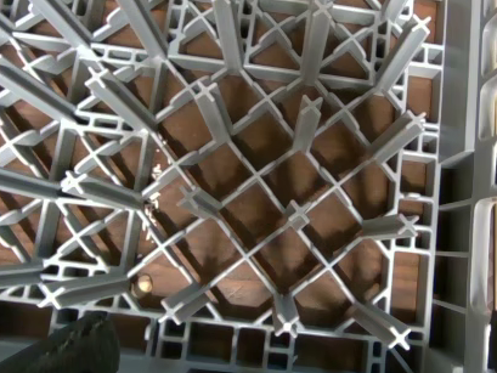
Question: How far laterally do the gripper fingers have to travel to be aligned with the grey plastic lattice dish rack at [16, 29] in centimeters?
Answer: Left 19.3 cm.

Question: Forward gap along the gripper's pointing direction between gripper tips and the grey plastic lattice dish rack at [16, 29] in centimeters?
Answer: About 21.8 cm.

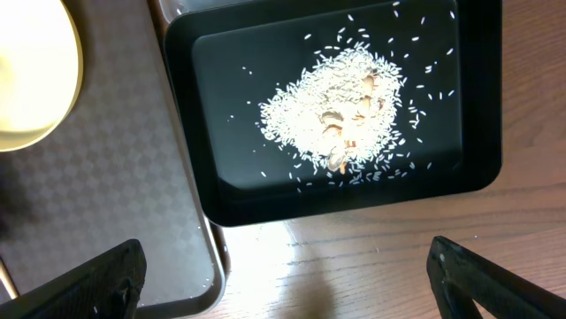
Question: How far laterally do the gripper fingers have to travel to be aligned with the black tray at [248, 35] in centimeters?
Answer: Left 3.1 cm.

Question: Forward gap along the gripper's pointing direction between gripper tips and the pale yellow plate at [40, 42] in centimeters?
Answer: About 21.8 cm.

